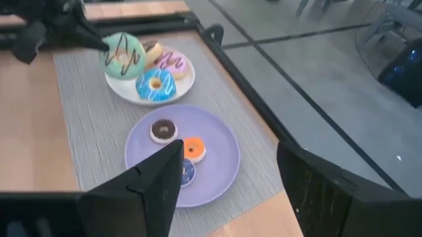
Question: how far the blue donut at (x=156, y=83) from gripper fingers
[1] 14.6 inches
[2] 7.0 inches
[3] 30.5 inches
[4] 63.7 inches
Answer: 1

